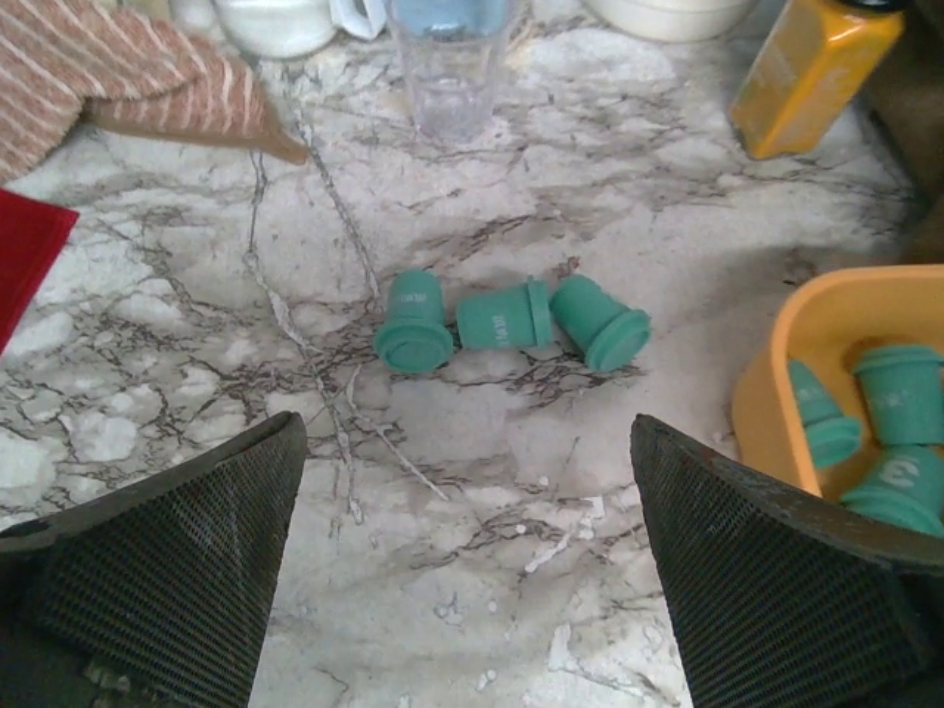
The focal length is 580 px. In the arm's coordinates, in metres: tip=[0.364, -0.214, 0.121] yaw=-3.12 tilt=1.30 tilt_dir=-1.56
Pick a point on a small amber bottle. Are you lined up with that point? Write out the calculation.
Small amber bottle: pixel (823, 44)
Going straight down, the gripper lands at: (446, 506)
Gap right in the image ≈ 0.176 m
Gap up in the image ≈ 0.201 m
Image right, in the arm's axes = (cos(yaw), sin(yaw)) = (cos(-3.12), sin(-3.12)) = (-1.000, -0.022)
Image up, in the arm's axes = (-sin(yaw), cos(yaw)) = (0.022, -1.000)
Move = gap right × image right + gap up × image up = 0.176 × (-1.000, -0.022) + 0.201 × (0.022, -1.000) = (-0.172, -0.205) m
Goal = tip + move = (0.364, -0.214) + (-0.172, -0.205) = (0.192, -0.419) m
Distance to move = √((-0.172)² + (-0.205)²) = 0.268 m
Lined up (within 0.02 m)? 0.268 ≥ 0.02, so no
